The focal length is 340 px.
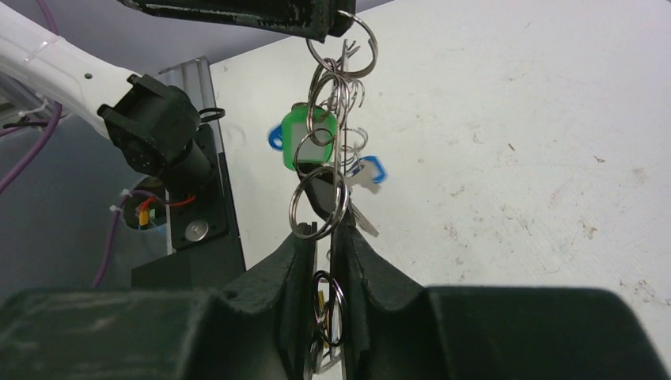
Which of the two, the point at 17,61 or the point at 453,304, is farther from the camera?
the point at 17,61

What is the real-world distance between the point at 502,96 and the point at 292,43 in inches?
14.46

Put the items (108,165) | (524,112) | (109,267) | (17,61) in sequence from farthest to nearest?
(108,165), (524,112), (109,267), (17,61)

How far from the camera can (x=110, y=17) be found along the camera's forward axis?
54.2cm

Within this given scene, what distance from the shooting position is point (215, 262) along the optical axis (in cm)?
39.5

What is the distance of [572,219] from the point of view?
35.4 centimetres

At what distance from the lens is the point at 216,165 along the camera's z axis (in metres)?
0.473

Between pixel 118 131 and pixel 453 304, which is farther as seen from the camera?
pixel 118 131

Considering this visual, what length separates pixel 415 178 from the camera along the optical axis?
0.415 metres

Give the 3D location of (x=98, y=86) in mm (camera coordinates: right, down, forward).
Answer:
(-234, -103, 339)

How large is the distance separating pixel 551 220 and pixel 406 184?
15.7 cm

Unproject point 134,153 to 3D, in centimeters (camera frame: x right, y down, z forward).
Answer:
(-20.5, -3.7, 35.4)

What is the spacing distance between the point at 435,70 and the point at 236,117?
312 millimetres

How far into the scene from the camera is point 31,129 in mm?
603

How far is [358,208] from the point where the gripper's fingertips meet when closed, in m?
0.257

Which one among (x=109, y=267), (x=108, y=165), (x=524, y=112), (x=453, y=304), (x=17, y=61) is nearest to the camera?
(x=453, y=304)

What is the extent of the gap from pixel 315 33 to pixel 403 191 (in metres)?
0.330

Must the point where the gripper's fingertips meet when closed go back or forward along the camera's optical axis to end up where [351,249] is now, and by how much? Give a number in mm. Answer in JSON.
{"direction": "back", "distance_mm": 40}

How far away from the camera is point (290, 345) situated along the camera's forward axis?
69 mm

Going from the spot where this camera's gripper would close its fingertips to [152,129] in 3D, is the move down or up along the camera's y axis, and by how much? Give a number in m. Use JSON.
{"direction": "up", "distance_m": 0.079}

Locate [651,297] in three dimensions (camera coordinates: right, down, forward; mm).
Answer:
(284, 96, 303)

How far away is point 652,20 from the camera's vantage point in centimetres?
49.8

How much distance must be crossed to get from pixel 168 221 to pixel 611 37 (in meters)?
0.669

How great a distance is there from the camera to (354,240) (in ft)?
0.390

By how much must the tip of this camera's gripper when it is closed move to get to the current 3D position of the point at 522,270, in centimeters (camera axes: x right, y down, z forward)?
(18.9, 6.1, 18.5)

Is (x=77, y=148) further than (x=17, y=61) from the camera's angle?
Yes

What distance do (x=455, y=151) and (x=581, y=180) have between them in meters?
0.139
